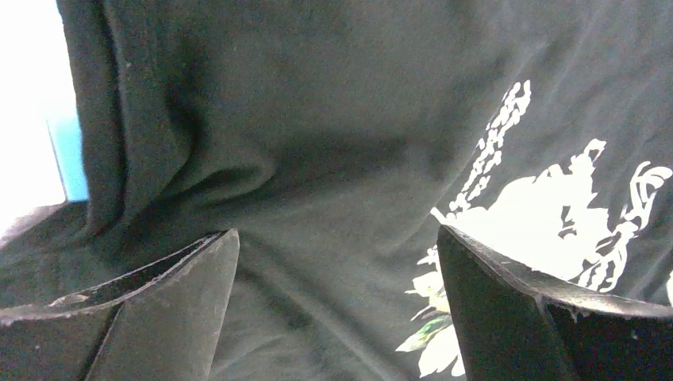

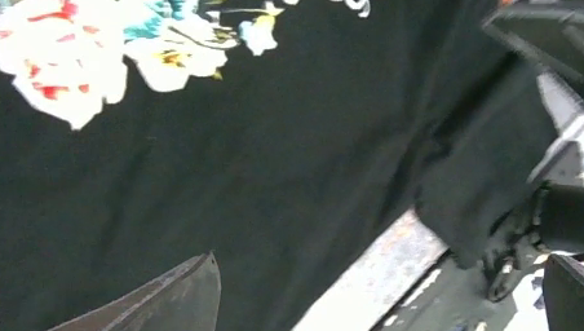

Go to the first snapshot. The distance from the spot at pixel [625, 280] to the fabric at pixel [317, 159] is 41 cm.
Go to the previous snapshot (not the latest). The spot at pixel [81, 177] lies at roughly 11 cm from the camera.
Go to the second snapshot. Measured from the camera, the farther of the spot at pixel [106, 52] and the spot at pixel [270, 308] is the spot at pixel [270, 308].
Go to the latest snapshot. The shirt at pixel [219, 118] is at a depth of 28 cm.
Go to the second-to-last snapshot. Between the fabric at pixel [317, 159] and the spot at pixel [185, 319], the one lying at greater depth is the fabric at pixel [317, 159].
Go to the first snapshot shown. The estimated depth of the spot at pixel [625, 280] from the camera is 38 cm.
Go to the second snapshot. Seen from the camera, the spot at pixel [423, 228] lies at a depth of 40 cm.
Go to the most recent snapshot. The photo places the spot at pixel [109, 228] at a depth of 25 cm.
